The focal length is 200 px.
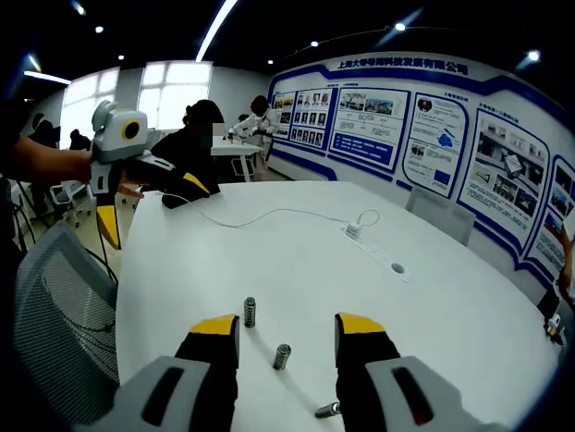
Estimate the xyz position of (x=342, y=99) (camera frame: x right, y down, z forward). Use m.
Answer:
(0.811, -1.743, 2.449)

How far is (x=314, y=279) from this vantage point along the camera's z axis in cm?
36.2

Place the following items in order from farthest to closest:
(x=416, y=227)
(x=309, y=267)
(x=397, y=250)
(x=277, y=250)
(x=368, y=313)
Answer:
(x=416, y=227)
(x=397, y=250)
(x=277, y=250)
(x=309, y=267)
(x=368, y=313)

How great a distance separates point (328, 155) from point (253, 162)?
1169mm

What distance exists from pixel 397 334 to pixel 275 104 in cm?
471.5

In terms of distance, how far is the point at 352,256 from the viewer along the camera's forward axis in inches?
17.91

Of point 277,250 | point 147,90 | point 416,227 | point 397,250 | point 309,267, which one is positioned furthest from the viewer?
point 147,90

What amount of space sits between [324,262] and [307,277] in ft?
0.23

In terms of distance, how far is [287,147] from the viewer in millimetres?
3847

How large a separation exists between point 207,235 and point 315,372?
0.38 meters

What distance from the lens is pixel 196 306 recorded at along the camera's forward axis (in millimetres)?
258

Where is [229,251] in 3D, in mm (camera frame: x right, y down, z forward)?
(-125, 75, 404)

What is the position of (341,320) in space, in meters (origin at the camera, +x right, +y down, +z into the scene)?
(0.028, 0.054, 0.089)

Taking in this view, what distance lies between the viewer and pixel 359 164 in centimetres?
245.4

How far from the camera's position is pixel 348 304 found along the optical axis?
31.1 centimetres

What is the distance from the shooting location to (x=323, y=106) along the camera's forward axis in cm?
281.9

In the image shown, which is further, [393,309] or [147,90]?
[147,90]

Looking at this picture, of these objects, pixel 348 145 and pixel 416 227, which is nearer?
pixel 416 227

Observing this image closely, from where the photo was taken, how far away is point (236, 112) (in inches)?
159.19

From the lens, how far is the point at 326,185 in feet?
3.43

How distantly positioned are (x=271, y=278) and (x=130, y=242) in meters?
0.35

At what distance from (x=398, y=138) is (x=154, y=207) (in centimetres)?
235.3
